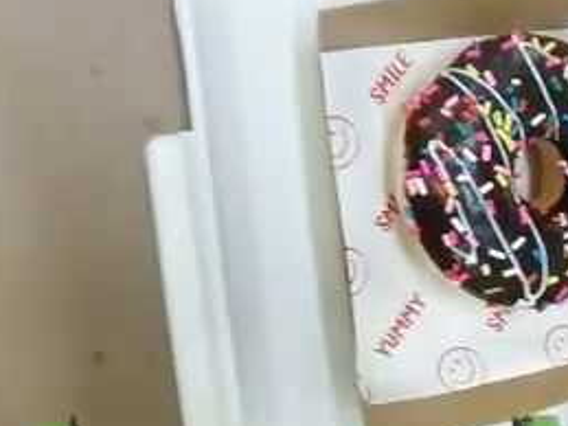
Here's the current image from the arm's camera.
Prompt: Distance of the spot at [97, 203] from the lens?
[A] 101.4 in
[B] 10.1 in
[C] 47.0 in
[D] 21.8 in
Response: [B]

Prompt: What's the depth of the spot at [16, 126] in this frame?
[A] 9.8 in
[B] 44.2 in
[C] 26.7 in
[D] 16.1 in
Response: [A]

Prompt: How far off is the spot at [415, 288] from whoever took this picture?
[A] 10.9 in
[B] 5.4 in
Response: [A]

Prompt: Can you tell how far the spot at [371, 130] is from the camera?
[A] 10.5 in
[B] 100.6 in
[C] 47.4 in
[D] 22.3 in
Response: [A]

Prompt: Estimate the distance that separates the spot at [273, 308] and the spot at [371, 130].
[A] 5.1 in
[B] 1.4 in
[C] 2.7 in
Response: [C]

